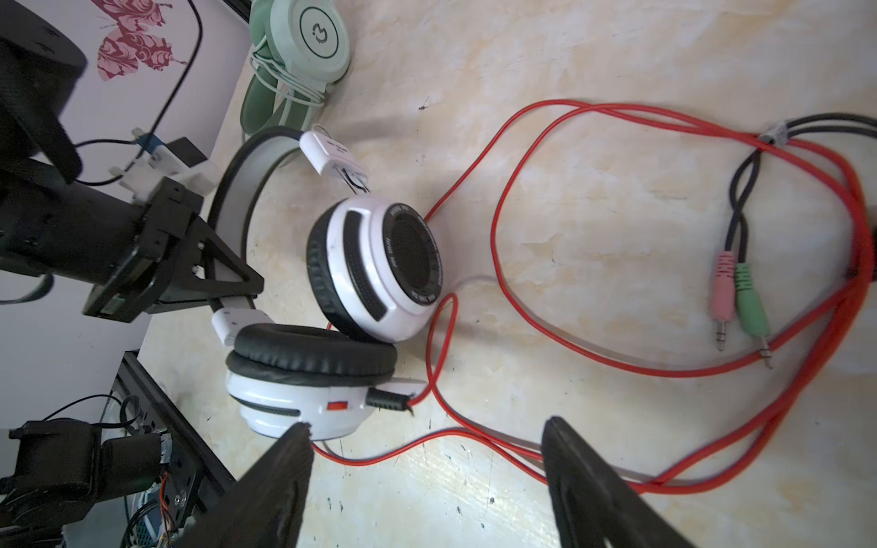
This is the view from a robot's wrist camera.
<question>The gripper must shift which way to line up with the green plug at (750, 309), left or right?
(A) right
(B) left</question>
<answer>A</answer>
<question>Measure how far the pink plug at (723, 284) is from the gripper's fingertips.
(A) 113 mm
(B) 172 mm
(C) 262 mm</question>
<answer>B</answer>
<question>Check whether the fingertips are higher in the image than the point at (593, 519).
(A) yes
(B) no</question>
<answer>A</answer>
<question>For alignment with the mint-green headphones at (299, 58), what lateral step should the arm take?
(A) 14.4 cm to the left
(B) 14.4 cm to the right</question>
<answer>A</answer>
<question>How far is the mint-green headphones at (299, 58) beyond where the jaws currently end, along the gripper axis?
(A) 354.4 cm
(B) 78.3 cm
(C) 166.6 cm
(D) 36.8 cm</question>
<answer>D</answer>
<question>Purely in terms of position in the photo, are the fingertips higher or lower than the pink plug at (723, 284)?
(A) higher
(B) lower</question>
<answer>B</answer>
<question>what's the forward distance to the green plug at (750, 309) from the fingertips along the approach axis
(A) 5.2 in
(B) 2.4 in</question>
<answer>B</answer>
